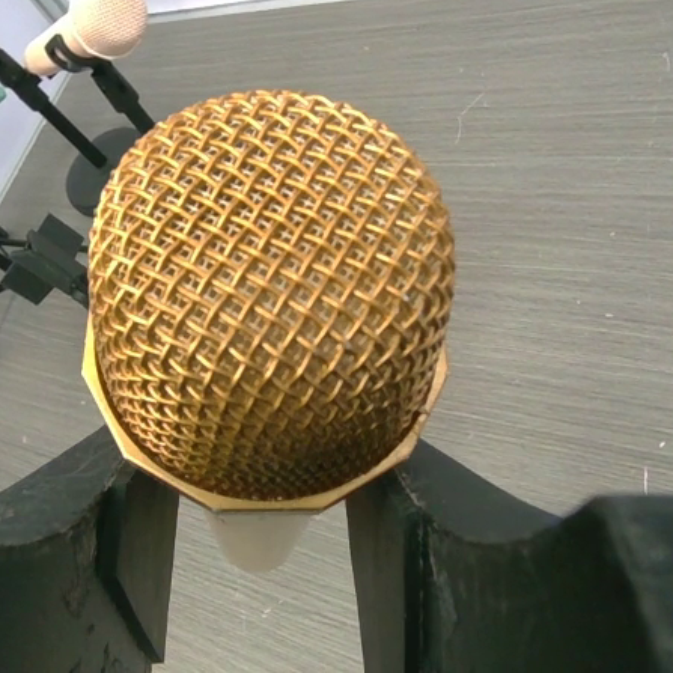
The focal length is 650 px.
Would a ruler show the gold microphone as wider than 3cm?
Yes.
